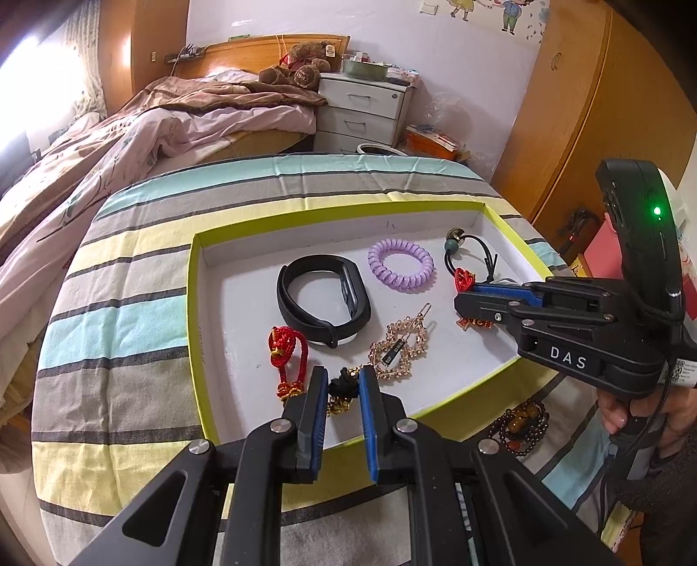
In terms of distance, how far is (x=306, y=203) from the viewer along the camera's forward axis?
25.0cm

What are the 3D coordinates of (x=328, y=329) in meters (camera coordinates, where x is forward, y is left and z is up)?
(0.144, 0.009, -0.013)

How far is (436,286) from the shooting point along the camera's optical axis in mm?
199

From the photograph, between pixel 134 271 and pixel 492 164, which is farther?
pixel 492 164

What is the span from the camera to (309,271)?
0.19 metres

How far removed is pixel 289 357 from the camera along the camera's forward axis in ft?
0.44

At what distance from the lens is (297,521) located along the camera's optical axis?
96mm

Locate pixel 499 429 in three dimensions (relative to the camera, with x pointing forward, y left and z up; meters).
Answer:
(0.133, -0.095, -0.077)

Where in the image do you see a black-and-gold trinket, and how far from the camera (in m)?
(341, 392), 0.123 m

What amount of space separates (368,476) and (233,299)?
13.5 centimetres

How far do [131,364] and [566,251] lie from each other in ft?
3.82

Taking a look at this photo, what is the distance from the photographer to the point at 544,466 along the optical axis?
4.68 inches

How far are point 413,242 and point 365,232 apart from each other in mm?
45

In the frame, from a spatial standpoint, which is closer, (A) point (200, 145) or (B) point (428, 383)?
(B) point (428, 383)

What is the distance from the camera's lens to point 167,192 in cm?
24.2

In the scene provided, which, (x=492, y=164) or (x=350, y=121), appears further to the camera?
(x=492, y=164)

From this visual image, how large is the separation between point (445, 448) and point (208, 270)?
182mm

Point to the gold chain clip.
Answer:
(397, 353)

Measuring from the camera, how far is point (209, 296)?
0.16 metres
